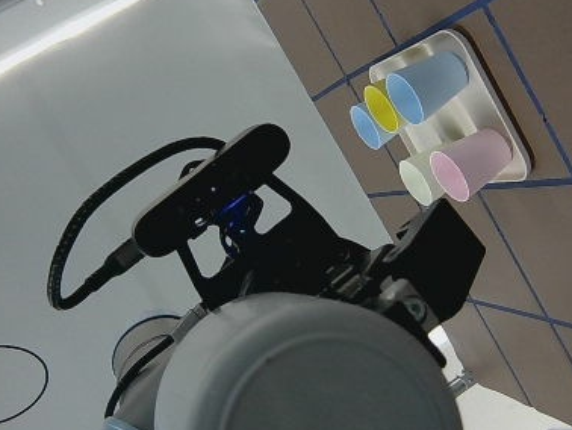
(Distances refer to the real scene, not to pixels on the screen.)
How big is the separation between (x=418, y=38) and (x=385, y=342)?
0.85 metres

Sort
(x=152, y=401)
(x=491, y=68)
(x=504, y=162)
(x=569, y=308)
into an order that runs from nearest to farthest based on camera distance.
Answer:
(x=152, y=401) < (x=491, y=68) < (x=504, y=162) < (x=569, y=308)

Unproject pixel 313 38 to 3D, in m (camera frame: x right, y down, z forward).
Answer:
(0.052, -0.325, 1.289)

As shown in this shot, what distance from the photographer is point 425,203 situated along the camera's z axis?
3.446ft

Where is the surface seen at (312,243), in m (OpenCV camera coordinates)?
(0.012, 0.012, 0.311)

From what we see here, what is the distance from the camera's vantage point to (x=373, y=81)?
3.774 ft

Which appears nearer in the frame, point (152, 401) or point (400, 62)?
point (152, 401)

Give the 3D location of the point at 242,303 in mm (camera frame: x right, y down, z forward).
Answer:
(-13, 26, 210)

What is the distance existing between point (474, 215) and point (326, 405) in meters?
0.98

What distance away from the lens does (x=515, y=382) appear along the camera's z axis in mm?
1349

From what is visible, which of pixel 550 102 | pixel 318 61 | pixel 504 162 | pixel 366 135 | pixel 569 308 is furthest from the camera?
pixel 318 61

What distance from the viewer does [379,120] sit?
1.01m

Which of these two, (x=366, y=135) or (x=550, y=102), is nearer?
(x=550, y=102)

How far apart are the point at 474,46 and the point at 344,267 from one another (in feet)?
2.12

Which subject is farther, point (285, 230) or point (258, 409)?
point (285, 230)

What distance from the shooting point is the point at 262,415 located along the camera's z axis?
0.554 ft

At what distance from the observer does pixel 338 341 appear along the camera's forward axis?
0.17m

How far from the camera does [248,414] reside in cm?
16.8

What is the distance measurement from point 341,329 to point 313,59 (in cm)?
121.7

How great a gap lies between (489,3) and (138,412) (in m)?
0.61

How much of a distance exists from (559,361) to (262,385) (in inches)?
42.21

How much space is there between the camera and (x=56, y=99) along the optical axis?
221.4cm

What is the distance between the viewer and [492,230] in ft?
3.57
